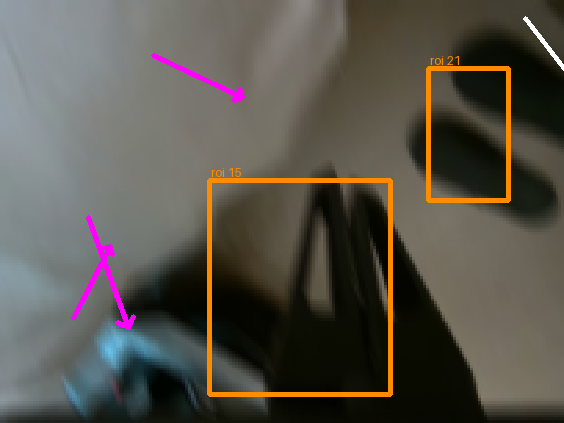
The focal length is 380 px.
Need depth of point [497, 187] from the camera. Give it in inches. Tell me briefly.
Its depth is about 26.5 inches.
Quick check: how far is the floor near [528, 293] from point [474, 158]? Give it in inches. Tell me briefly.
I get 13.3 inches.
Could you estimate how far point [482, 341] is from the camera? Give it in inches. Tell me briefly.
Estimated at 33.1 inches.
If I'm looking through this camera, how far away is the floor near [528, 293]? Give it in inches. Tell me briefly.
About 30.3 inches.
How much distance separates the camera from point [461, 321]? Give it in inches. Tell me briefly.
That's 32.9 inches.
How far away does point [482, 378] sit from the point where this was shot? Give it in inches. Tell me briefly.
Depth: 34.3 inches.
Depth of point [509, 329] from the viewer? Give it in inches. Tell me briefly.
Roughly 31.9 inches.
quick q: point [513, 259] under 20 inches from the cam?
No.
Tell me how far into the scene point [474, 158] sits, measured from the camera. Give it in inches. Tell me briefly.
Estimated at 26.6 inches.
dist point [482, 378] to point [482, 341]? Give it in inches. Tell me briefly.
Just about 4.3 inches.
